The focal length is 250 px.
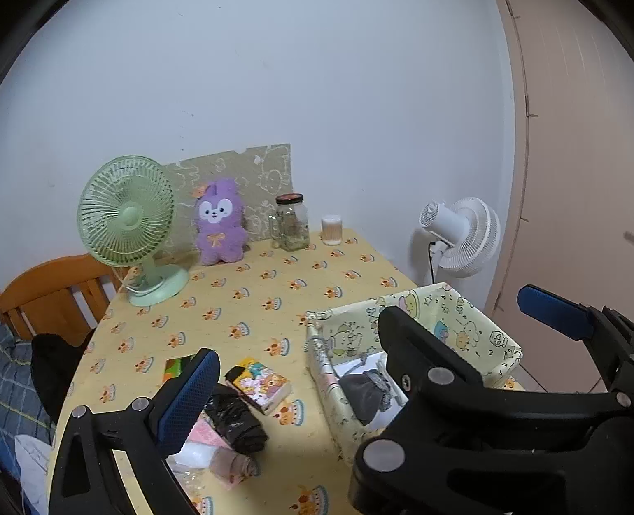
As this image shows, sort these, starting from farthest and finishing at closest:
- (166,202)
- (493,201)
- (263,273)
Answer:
(493,201)
(263,273)
(166,202)

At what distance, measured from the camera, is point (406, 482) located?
2.8 centimetres

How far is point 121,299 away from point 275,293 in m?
0.423

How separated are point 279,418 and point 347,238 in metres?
0.558

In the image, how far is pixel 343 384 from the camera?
0.244 metres

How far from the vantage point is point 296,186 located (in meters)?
0.736

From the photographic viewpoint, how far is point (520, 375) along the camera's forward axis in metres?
0.955

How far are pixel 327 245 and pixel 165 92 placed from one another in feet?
2.150

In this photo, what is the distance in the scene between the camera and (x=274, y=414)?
10.16 inches

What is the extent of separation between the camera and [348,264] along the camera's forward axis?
0.591 meters

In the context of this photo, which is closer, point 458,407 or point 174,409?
point 458,407

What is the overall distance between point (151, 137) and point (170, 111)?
0.087 m

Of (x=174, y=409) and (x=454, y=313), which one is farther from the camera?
(x=454, y=313)

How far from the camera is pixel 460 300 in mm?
280

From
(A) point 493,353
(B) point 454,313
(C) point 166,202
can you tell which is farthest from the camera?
(C) point 166,202

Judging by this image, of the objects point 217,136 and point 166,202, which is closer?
point 166,202

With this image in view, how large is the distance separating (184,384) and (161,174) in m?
0.473

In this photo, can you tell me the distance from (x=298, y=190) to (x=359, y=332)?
1.785 feet

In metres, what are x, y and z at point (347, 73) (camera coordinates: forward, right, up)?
(0.627, 0.087, 0.570)

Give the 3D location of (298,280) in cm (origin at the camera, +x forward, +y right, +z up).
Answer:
(53.9, -4.0, -4.8)

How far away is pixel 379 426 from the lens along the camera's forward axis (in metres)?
0.224

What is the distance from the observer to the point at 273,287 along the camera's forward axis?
51.8cm

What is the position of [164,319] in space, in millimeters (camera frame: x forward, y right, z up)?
(435, -309, -118)
